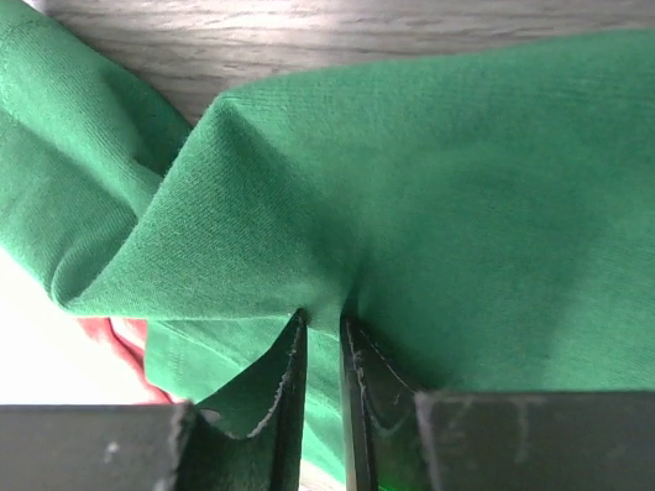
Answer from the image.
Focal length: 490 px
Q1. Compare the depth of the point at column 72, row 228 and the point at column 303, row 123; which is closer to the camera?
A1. The point at column 303, row 123.

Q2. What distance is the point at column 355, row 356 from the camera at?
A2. Roughly 10.8 centimetres.

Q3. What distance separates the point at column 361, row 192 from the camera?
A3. Roughly 10.5 centimetres.

